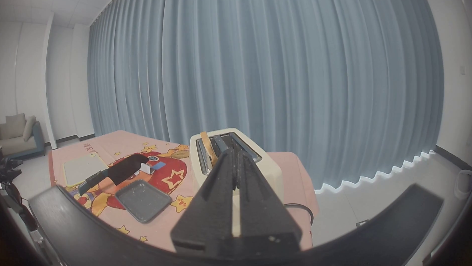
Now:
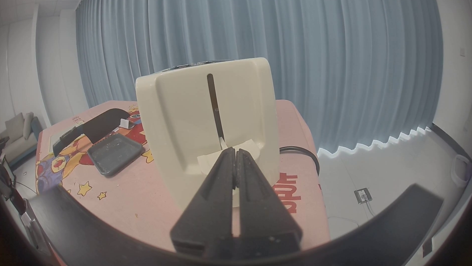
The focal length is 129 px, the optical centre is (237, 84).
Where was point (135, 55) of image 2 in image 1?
[146, 86]
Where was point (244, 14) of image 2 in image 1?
[253, 58]
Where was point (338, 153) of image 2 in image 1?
[341, 187]
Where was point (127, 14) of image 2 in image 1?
[141, 45]
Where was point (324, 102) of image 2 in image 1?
[327, 141]
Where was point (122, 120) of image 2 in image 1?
[142, 164]
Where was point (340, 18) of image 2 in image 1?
[342, 60]
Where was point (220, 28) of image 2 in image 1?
[230, 71]
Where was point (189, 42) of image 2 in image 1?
[200, 82]
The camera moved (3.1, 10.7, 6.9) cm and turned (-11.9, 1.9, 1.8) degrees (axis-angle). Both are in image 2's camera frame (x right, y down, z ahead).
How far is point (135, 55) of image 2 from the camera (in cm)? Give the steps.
In image 1: (146, 86)
Lens distortion: too large to triangulate
Depth ≈ 117.4 cm
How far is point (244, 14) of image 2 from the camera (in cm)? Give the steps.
In image 1: (253, 58)
Lens distortion: too large to triangulate
Depth ≈ 87.3 cm
